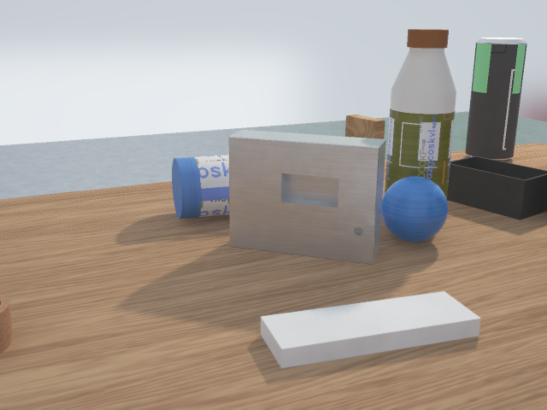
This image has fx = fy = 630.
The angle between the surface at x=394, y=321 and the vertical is 90°.
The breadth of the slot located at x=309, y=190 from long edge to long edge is 0.8 inches.
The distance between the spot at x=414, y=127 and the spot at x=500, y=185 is 4.0 inches.
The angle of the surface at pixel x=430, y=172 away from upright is 0°.
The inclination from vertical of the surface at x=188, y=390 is 90°.
